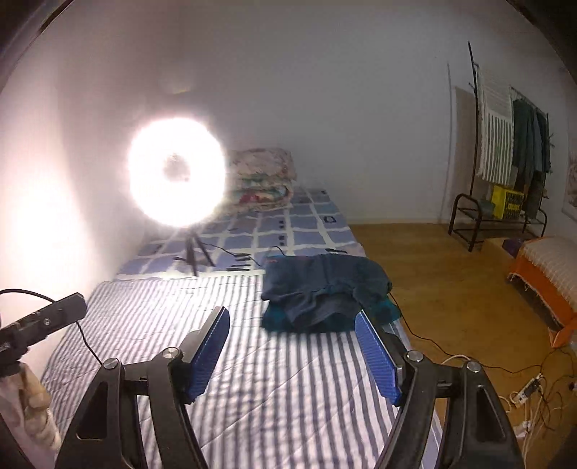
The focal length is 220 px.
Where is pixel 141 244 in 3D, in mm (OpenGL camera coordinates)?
(-754, 3, -944)

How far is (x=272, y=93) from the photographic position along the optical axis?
1395mm

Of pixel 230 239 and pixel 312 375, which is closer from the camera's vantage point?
pixel 312 375

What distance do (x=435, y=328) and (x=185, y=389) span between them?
1.038 metres

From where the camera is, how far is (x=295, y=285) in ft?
1.707

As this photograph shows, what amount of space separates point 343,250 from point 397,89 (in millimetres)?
1613

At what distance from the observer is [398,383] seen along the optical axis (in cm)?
6.3

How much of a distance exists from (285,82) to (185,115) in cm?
80.9

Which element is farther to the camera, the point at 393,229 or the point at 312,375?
the point at 393,229

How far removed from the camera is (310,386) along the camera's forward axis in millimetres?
340

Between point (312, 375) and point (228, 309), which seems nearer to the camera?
point (312, 375)

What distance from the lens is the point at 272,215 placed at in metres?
1.114

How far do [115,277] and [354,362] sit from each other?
884mm

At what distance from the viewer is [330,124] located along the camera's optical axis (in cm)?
154.2

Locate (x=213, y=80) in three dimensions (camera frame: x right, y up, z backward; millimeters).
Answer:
(-586, 1248, -1274)

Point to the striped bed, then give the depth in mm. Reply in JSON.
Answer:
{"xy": [252, 379], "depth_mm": 360}

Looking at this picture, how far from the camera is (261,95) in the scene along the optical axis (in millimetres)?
1390

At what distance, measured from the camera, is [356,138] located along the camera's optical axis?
5.223 feet

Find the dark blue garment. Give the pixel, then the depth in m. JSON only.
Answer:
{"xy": [325, 289], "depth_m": 0.490}
